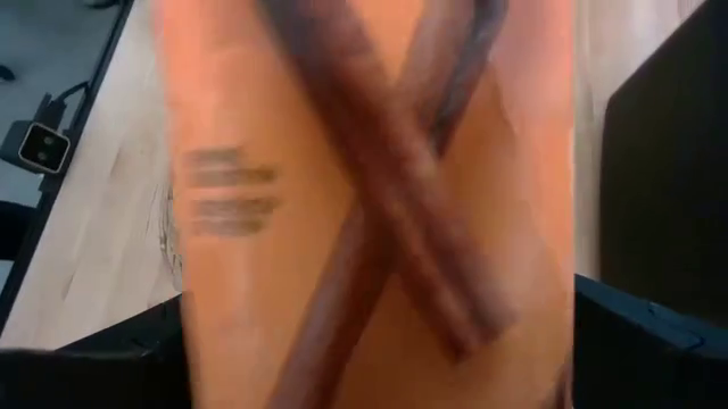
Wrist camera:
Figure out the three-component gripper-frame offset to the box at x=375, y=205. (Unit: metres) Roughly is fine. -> left: 0.01; up: 0.03; back: 0.04
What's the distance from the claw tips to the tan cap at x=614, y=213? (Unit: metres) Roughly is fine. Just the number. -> not visible
